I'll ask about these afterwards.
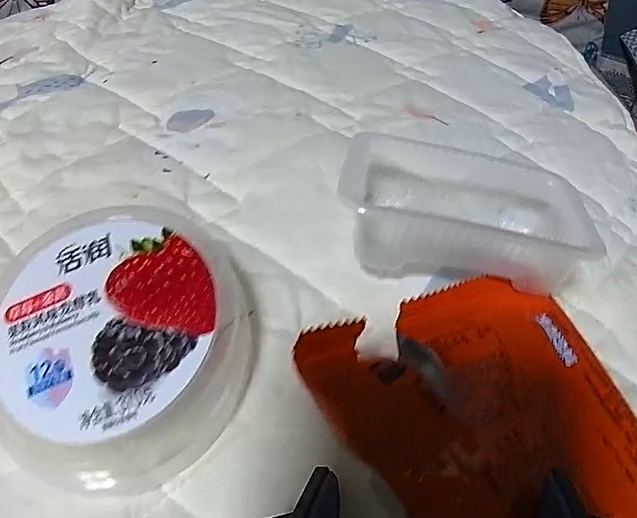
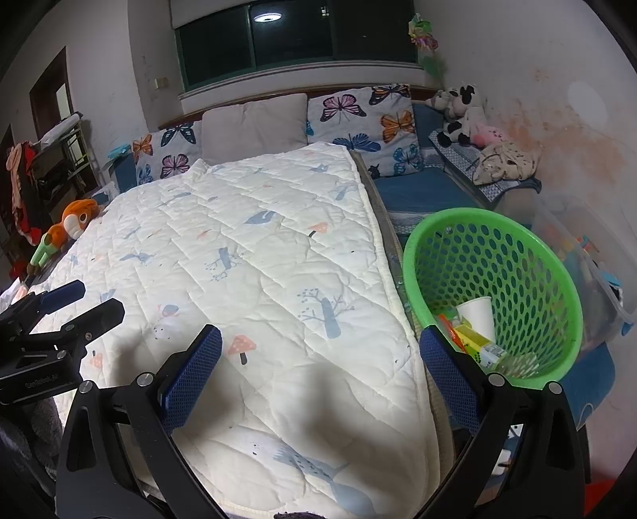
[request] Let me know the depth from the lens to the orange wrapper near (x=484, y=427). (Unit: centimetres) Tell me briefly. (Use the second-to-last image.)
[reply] Close to 11.6 centimetres.
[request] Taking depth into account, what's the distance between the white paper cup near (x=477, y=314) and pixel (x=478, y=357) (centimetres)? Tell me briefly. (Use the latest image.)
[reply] Roughly 9.0 centimetres in a straight line.
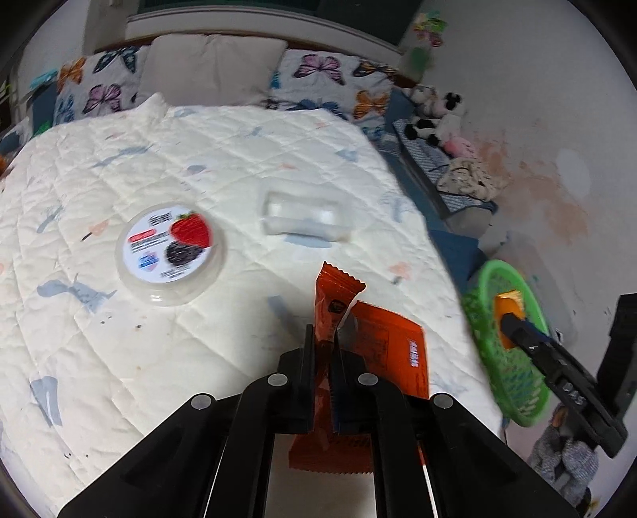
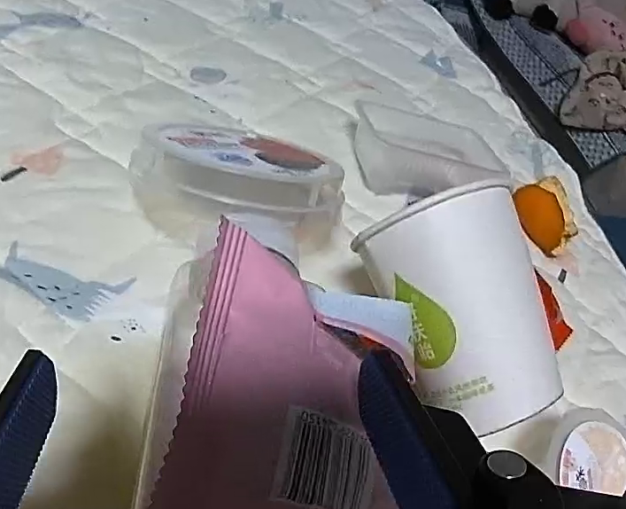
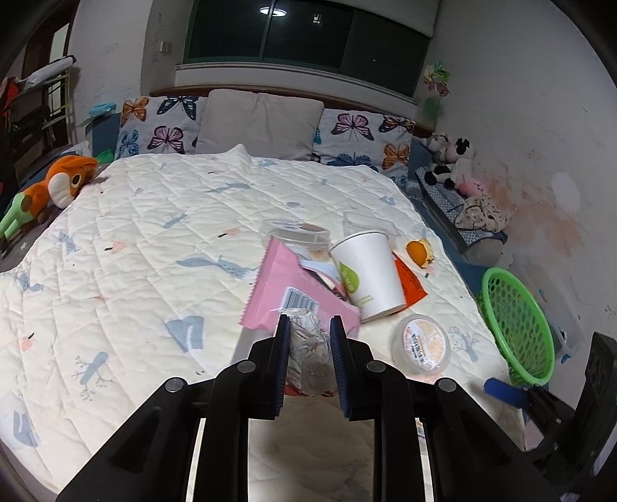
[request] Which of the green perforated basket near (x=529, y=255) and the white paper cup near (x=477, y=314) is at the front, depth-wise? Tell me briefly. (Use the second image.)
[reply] The green perforated basket is closer to the camera.
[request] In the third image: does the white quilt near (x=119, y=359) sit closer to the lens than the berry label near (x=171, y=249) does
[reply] Yes
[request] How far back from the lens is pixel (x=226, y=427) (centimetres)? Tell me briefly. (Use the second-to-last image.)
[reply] About 11.0 centimetres.
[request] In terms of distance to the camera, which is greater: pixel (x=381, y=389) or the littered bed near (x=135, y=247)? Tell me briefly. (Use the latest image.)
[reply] The littered bed near (x=135, y=247), I'd say.
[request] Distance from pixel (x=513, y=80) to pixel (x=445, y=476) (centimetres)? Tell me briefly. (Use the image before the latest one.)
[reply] I'd say 128.7 centimetres.
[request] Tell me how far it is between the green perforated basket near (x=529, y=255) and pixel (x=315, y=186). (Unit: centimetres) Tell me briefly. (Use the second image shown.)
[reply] Estimated: 38.3 centimetres.
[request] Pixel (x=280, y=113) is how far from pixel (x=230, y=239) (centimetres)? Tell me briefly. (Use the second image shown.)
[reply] Close to 97.6 centimetres.
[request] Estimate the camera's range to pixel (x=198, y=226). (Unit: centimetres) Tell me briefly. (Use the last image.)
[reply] The camera is 32.0 centimetres from pixel (x=198, y=226).
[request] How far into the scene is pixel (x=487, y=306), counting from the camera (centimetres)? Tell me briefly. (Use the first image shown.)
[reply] Maybe 14.2 centimetres.
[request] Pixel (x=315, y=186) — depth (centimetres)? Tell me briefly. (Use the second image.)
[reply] Maybe 42.3 centimetres.
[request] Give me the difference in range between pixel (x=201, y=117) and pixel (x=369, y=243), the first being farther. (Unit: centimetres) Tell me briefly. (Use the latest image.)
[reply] That's about 69.6 centimetres.
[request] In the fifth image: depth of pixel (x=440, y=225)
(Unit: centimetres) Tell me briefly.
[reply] Somewhere near 114.9 centimetres.
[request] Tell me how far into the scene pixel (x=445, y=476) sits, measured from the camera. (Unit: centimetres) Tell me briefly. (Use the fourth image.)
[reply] Somewhere near 8.0 centimetres.
